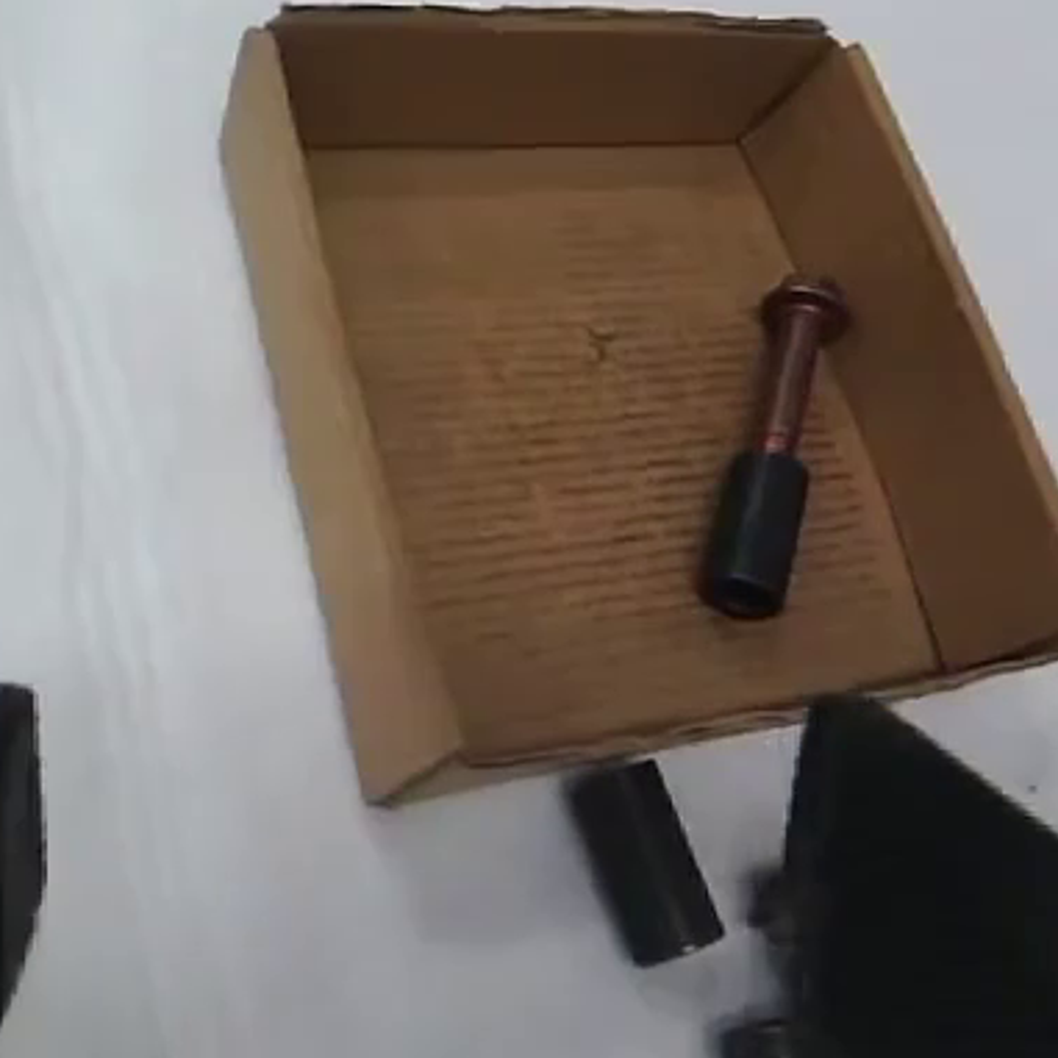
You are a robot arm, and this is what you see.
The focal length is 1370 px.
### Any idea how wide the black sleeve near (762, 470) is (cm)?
About 1.8 cm across.

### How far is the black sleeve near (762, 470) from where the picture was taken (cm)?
Somewhere near 29.9 cm.

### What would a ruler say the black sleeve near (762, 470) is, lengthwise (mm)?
Best guess, 37 mm.

